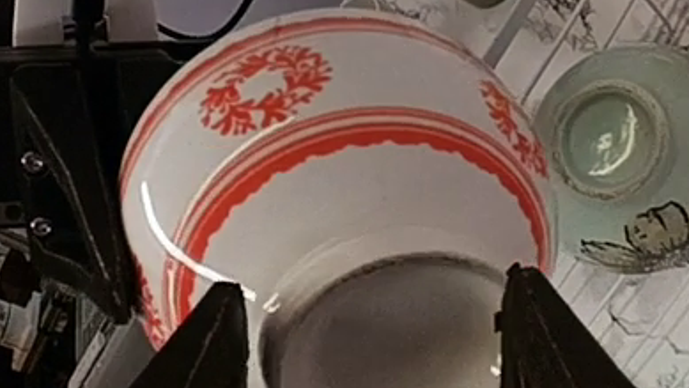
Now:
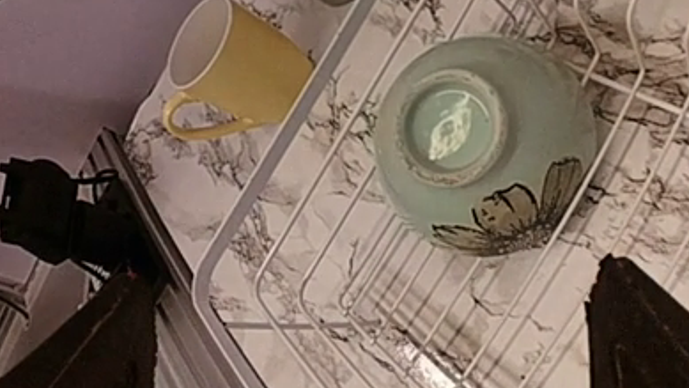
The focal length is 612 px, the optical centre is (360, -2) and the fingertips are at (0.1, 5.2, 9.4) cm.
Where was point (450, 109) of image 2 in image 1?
[610, 122]
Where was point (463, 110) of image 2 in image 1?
[623, 123]
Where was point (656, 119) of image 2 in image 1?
out of view
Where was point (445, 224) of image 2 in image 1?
[595, 240]
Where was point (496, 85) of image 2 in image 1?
[657, 99]
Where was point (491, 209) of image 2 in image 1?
[644, 227]
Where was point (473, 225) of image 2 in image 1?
[624, 243]
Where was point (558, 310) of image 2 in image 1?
out of view
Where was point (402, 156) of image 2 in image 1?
[559, 169]
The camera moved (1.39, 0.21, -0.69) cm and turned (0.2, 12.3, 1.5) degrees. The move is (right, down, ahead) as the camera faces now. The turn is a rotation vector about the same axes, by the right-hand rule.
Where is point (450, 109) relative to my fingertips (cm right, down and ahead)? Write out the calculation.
Match in image 1: (610, 122)
Lens distortion: too large to triangulate
Estimated depth ≈ 26.7 cm
Right of the camera = (x - centre x) · depth / focal length = (450 - 360) · 26.7 / 612 = 3.9 cm
Down from the camera = (y - centre y) · depth / focal length = (109 - (-2)) · 26.7 / 612 = 4.8 cm
From the fingertips = (right, down, depth) - fingertips = (3.9, 4.8, 26.7) - (0.1, 5.2, 9.4) = (3.8, -0.4, 17.3) cm
Is that point where the fingertips would close? no
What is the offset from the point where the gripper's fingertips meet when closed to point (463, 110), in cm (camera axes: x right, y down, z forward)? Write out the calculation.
Match in image 1: (623, 123)
Lens distortion: too large to triangulate
Estimated depth ≈ 26.4 cm
Right of the camera = (x - centre x) · depth / focal length = (463 - 360) · 26.4 / 612 = 4.4 cm
Down from the camera = (y - centre y) · depth / focal length = (110 - (-2)) · 26.4 / 612 = 4.8 cm
From the fingertips = (right, down, depth) - fingertips = (4.4, 4.8, 26.4) - (0.1, 5.2, 9.4) = (4.3, -0.4, 17.0) cm
Is that point where the fingertips would close? no
